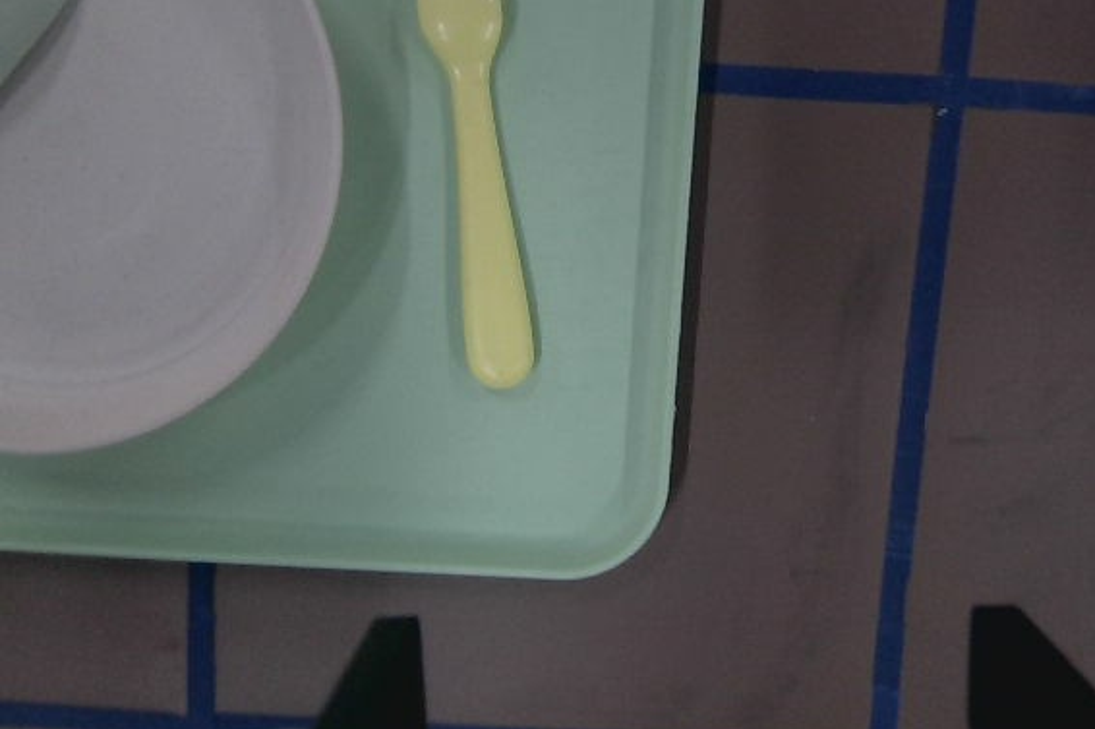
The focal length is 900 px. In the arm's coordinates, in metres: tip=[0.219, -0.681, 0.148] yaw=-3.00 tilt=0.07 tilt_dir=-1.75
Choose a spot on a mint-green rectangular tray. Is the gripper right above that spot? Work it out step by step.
Mint-green rectangular tray: at (358, 451)
Going straight down, the gripper lands at: (654, 472)
Gap right in the image ≈ -0.098 m
Gap up in the image ≈ 0.008 m
Image right, in the arm's axes = (cos(yaw), sin(yaw)) = (cos(-3.00), sin(-3.00)) = (-0.990, -0.141)
Image up, in the arm's axes = (-sin(yaw), cos(yaw)) = (0.141, -0.990)
Move = gap right × image right + gap up × image up = -0.098 × (-0.990, -0.141) + 0.008 × (0.141, -0.990) = (0.098, 0.006) m
New position = tip + move = (0.219, -0.681) + (0.098, 0.006) = (0.317, -0.675) m
Distance to move = √(0.098² + 0.006²) = 0.098 m
Lined up (within 0.02 m)? 0.098 ≥ 0.02, so no
